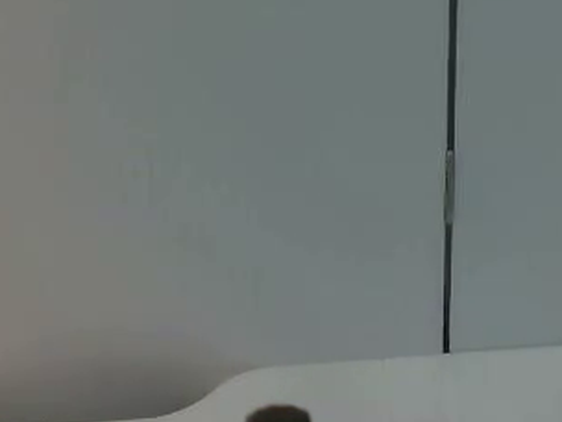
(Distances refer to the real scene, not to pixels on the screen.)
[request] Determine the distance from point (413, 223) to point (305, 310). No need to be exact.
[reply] 8 cm
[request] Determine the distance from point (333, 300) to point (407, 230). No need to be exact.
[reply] 6 cm
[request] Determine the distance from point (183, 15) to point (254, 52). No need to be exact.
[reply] 4 cm
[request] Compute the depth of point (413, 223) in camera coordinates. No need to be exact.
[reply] 58 cm
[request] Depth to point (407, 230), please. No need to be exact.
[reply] 58 cm
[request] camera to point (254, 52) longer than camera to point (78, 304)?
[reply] no
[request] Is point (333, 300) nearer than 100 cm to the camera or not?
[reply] yes
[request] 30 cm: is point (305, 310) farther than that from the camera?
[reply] yes
